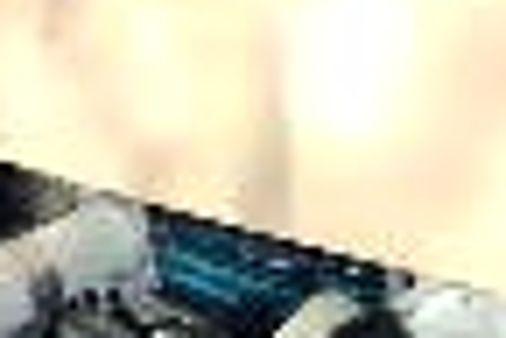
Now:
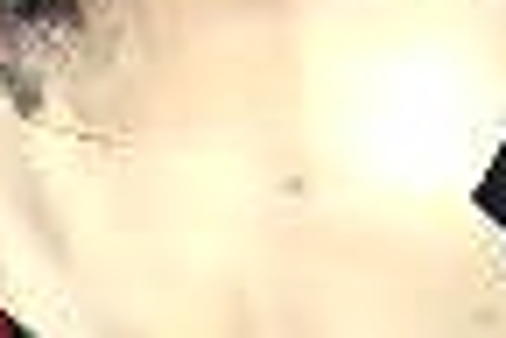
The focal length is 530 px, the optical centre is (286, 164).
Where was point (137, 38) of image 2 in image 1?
out of view
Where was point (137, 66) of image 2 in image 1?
out of view
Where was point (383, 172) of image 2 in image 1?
out of view
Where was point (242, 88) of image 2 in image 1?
out of view
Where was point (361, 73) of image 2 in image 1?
out of view
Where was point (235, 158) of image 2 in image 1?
out of view
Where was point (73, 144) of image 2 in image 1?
out of view
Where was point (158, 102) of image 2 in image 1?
out of view
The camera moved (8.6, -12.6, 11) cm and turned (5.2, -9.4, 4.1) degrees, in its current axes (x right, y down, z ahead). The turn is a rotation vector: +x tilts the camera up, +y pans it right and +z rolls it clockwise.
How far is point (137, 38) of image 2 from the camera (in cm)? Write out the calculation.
Same point in image 1: out of view, so can't triangulate
Estimated depth ≈ 27.2 cm
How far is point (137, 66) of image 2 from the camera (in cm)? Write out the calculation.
Same point in image 1: out of view, so can't triangulate
Estimated depth ≈ 28.0 cm
